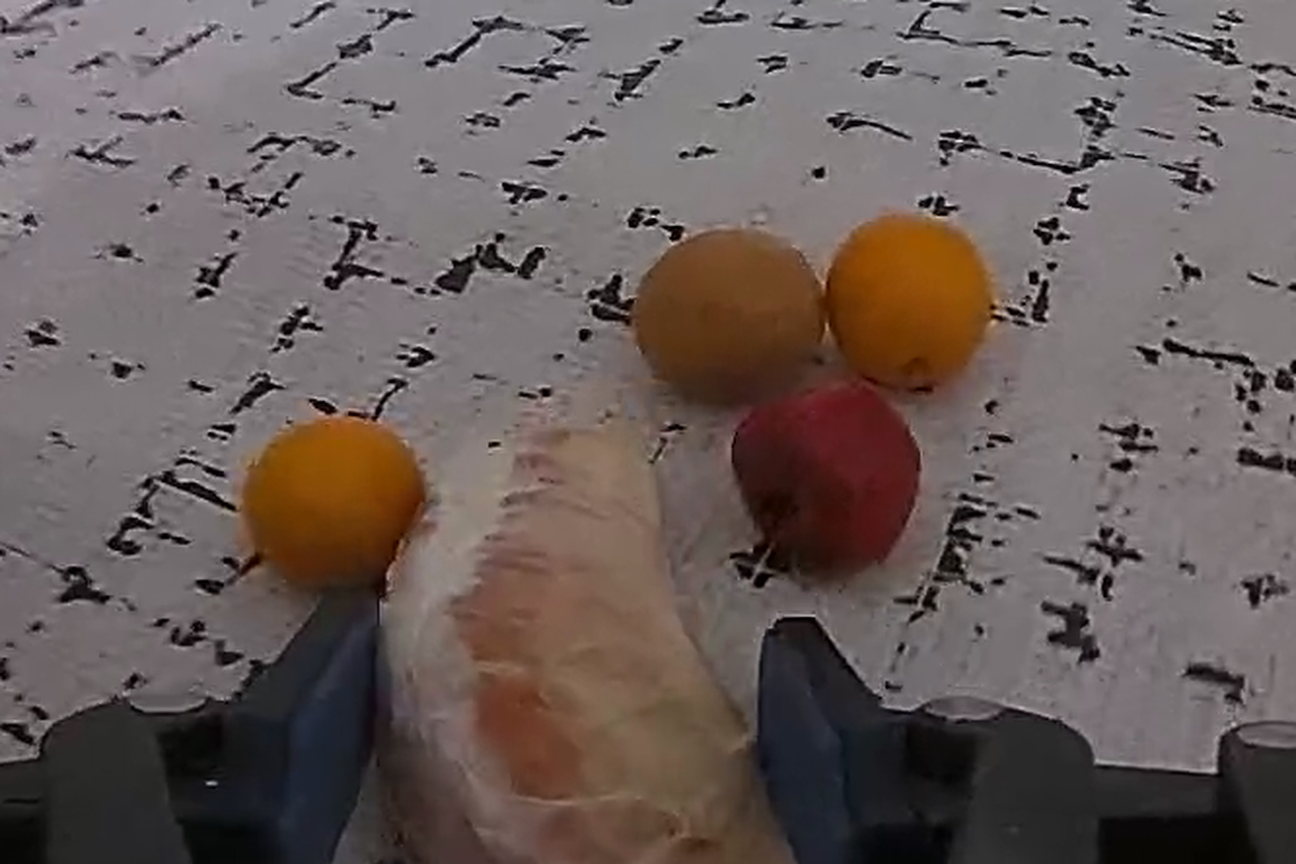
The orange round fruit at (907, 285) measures 1.0 inches across.
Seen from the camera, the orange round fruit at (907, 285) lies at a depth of 8.0 inches.
